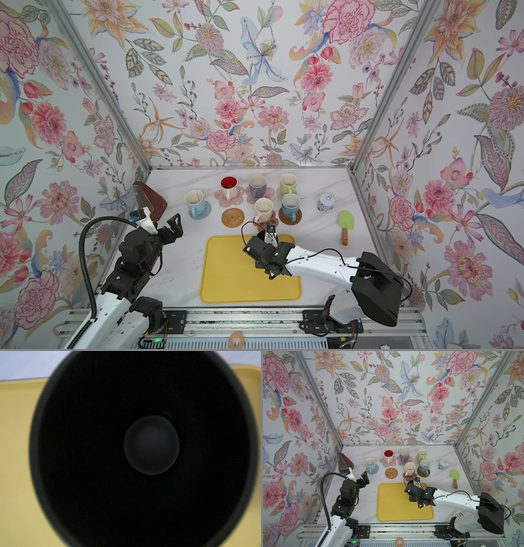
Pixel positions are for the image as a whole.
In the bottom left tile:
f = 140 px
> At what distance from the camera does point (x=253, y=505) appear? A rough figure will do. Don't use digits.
one hundred thirty-two millimetres
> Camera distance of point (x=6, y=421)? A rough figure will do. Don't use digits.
one hundred ninety millimetres
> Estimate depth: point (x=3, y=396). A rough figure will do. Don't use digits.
one hundred eighty-eight millimetres
